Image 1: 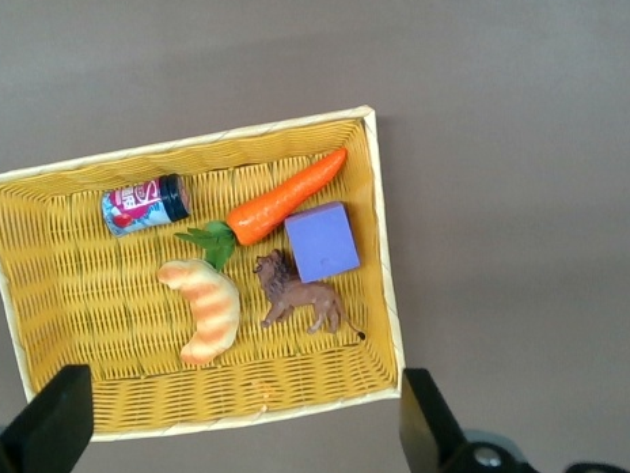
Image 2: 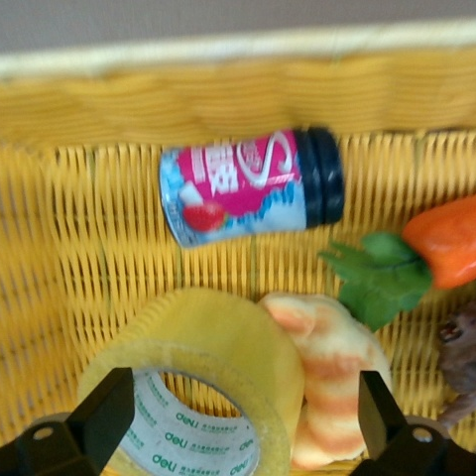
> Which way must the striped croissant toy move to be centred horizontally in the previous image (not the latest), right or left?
right
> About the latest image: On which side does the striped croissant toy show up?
right
